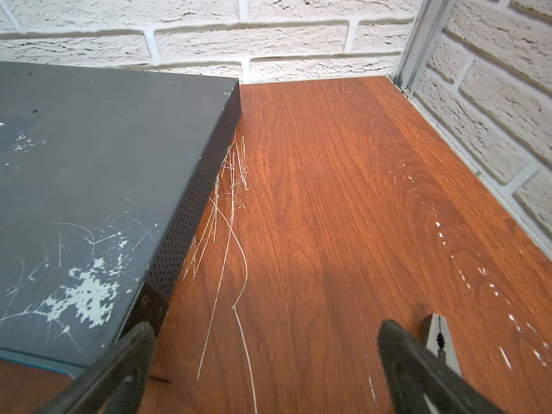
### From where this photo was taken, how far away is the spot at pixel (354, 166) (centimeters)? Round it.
27 cm

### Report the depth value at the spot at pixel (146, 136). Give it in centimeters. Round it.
22 cm

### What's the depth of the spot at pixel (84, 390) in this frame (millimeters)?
59 mm

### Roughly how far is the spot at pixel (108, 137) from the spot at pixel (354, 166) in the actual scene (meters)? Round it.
0.26 m

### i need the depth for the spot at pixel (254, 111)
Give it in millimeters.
338 mm

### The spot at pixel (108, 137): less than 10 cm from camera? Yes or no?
no

